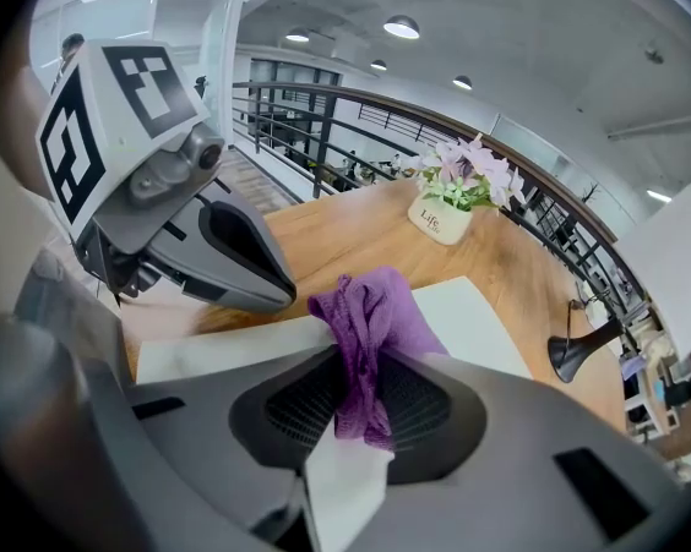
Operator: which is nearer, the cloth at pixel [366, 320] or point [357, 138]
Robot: the cloth at pixel [366, 320]
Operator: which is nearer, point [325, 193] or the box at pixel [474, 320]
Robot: the box at pixel [474, 320]
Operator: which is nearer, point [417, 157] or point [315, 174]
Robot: point [417, 157]
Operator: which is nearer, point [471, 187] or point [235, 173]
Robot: point [471, 187]
